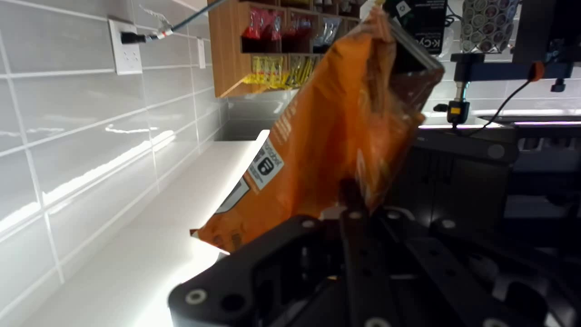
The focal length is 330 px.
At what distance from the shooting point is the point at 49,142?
1.792ft

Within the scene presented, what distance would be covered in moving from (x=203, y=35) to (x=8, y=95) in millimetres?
1007

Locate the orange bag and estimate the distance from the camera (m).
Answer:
[313, 149], 0.149 m

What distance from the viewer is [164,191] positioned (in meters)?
0.965

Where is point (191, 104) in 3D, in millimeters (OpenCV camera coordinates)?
(-376, -224, 1237)

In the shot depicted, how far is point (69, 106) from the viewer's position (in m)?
0.592

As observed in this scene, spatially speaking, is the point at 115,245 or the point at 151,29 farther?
the point at 151,29

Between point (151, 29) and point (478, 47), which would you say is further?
point (478, 47)

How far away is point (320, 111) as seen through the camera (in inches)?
5.68

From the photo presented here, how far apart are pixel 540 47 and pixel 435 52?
42.8 centimetres

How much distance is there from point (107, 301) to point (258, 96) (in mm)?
1482

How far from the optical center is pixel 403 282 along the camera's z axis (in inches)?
3.69

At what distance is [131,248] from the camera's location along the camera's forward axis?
0.671 meters

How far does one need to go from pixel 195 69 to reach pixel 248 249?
1297 millimetres

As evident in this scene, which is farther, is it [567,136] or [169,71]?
[567,136]

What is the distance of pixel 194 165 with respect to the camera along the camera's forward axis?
121.1cm

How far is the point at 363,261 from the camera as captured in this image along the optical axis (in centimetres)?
9.2

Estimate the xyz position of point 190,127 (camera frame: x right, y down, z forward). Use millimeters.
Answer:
(-377, -135, 1224)
